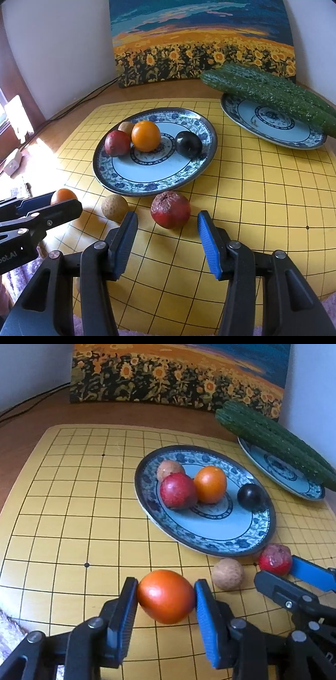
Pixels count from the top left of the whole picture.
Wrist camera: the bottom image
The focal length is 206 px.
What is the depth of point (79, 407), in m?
0.290
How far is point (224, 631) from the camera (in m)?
0.073
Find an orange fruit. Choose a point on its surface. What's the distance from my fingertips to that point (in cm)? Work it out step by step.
Where the fingertips would meet: pixel (163, 583), depth ≈ 13.1 cm
Orange fruit: pixel (165, 596), depth ≈ 10.4 cm
Ahead = object depth − fingertip depth = 10.4 − 13.1 = -2.7 cm
Right of the fingertips ≈ 0.1 cm
Down from the fingertips ≈ 0.0 cm
Straight-line distance = √(ahead² + right² + down²) = √((-2.7)² + 0.1² + 0.0²) = 2.7 cm
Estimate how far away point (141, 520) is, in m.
0.173
